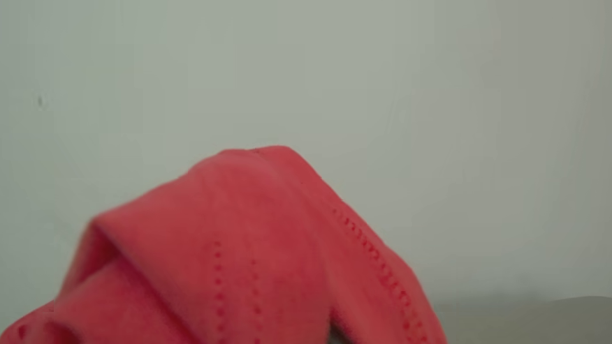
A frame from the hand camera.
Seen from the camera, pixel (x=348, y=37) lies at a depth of 49 centimetres.
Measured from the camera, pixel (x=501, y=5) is 55 centimetres away.
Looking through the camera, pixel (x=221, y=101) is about 45 centimetres away.
